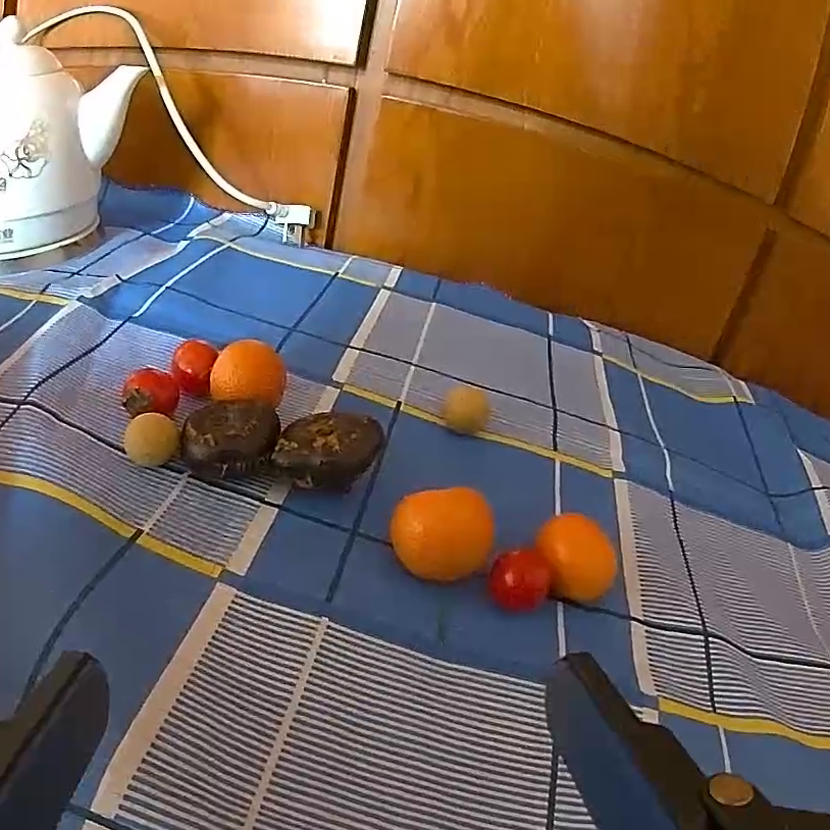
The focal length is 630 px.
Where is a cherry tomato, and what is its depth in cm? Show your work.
Position in the image: (517, 581)
Edges: (519, 549), (519, 611)
Size in the image = 611 - 549 = 62 px
Physical size ≈ 2.5 cm
Depth = focal length × physical size / size in the image = 630 × 2.5 / 62 = 25.4 cm
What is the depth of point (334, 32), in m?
0.428
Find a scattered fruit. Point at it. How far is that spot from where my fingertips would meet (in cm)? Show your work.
Where the fingertips would meet: pixel (331, 653), depth ≈ 12.9 cm
Scattered fruit: pixel (443, 531), depth ≈ 23.5 cm
Forward = object depth - fingertip depth = 23.5 - 12.9 = 10.6 cm
Right of the fingertips ≈ 4.3 cm
Down from the fingertips ≈ -1.7 cm
Total distance = √(forward² + right² + down²) = √(10.6² + 4.3² + (-1.7)²) = 11.6 cm
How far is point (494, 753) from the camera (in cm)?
19.3
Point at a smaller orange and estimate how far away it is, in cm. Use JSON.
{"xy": [579, 554], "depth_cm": 24.5}
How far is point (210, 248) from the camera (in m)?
0.470
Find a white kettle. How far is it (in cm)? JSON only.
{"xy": [18, 144], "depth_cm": 35.2}
